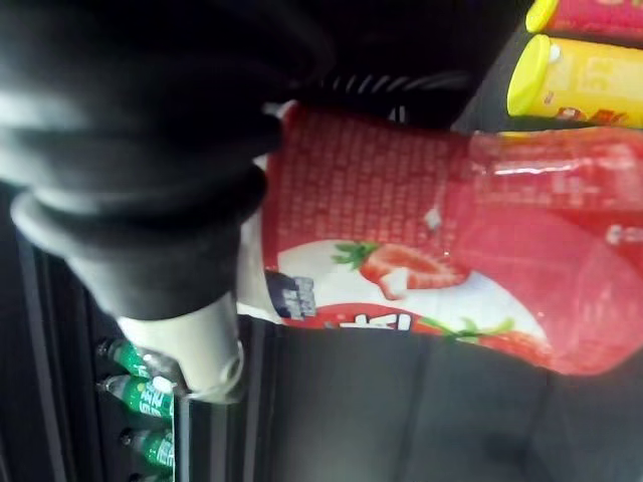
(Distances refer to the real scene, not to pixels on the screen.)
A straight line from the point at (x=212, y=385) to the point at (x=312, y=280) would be 0.042 metres long.
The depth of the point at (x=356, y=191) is 0.072 metres.
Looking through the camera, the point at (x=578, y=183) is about 0.064 metres away.
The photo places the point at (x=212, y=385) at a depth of 0.086 metres.
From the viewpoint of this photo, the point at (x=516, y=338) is 0.076 metres away.
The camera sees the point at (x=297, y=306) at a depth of 0.082 metres.
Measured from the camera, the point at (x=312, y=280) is 0.078 metres away.
